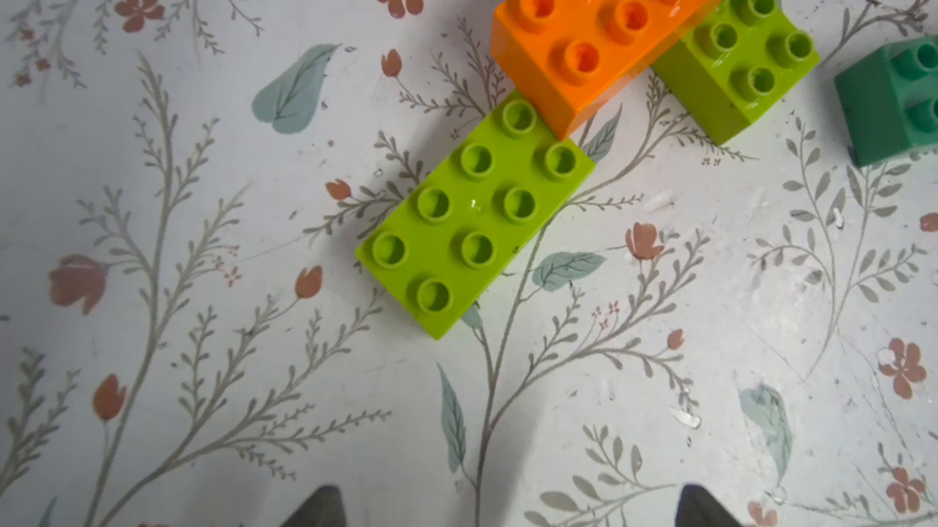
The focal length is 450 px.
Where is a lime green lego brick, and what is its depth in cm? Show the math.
Pixel: (444, 245)
Edges: (395, 297), (554, 135)
Size in pixels = sqrt((554 - 395)^2 + (297 - 135)^2) = 227 px
Real size ≈ 6.3 cm
Distance from the camera = focal length * real size / size in pixels = 450 * 6.3 / 227 = 12.5 cm
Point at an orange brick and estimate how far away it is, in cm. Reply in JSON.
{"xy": [586, 26], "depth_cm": 11.9}
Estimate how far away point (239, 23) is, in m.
0.14
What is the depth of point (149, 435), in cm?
12.5
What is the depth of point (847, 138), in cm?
14.9
